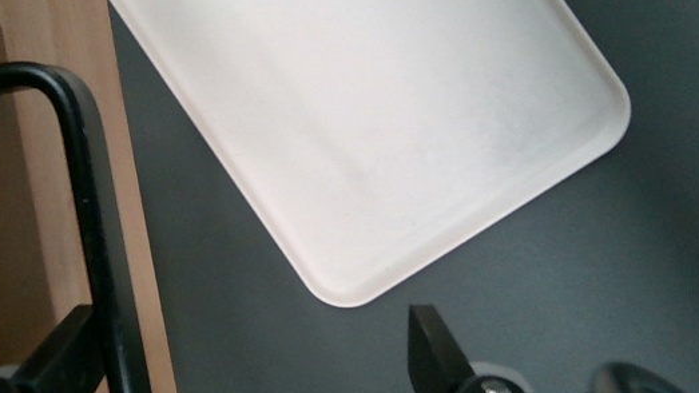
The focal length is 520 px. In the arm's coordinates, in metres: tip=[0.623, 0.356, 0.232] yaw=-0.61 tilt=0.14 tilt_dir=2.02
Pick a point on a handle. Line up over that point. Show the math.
Handle: at (99, 215)
Spot straight below the gripper: (313, 185)
Gap right in the picture ≈ -0.037 m
Gap up in the picture ≈ 0.034 m (measured in the arm's xy plane; from this camera angle, the point appears below the landing spot)
Picture right, in the arm's axes = (cos(yaw), sin(yaw)) = (cos(-0.61), sin(-0.61)) = (0.820, -0.573)
Picture up, in the arm's axes = (-sin(yaw), cos(yaw)) = (0.573, 0.820)
Move = gap right × picture right + gap up × picture up = -0.037 × (0.820, -0.573) + 0.034 × (0.573, 0.820) = (-0.011, 0.049) m
New position = tip + move = (0.623, 0.356) + (-0.011, 0.049) = (0.612, 0.405) m
Distance to move = √((-0.011)² + 0.049²) = 0.050 m
Lined up to begin with (within 0.02 m)? 0.050 ≥ 0.02, so no
